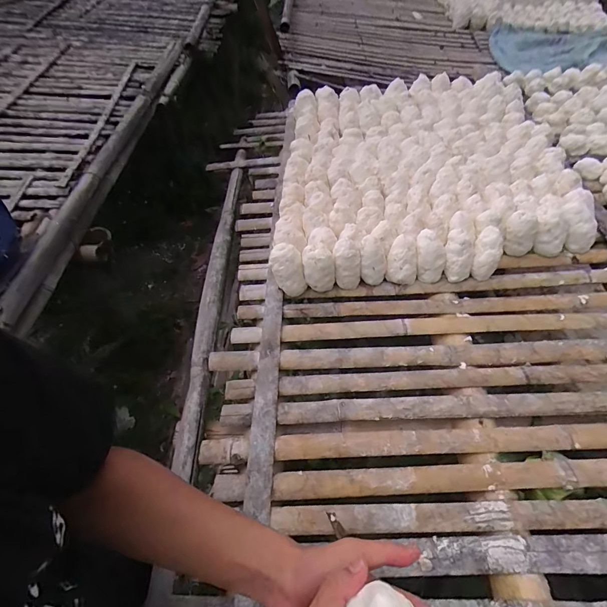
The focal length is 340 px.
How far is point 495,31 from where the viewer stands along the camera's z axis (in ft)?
6.26

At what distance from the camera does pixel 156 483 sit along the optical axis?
0.35 metres

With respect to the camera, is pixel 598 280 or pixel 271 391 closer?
pixel 271 391

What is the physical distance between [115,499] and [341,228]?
0.72m

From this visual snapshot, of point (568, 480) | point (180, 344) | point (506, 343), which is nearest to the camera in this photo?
point (568, 480)

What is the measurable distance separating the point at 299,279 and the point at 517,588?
2.157 feet

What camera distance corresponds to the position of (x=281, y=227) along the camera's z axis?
2.832 ft

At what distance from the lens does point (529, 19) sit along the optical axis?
1971 millimetres

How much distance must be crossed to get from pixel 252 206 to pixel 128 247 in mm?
859

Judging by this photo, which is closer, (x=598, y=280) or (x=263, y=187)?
(x=598, y=280)

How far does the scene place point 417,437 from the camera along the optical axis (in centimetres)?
63.3

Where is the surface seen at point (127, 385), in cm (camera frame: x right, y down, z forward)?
(-75.9, 35.3, 148.0)

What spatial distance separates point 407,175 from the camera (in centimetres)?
99.2

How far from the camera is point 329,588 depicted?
0.28 m

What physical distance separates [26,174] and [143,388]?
0.89 metres

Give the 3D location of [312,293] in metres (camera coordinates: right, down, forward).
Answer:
(0.023, -0.024, 0.850)

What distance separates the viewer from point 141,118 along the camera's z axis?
4.596 feet

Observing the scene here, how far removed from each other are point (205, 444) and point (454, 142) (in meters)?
1.08

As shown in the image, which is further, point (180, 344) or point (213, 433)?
point (180, 344)

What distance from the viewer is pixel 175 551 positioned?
0.33 metres

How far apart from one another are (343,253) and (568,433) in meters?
0.55

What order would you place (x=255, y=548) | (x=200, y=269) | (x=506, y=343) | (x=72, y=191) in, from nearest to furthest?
(x=255, y=548), (x=506, y=343), (x=72, y=191), (x=200, y=269)

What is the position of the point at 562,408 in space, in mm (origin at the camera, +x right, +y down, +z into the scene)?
(494, 200, 654)
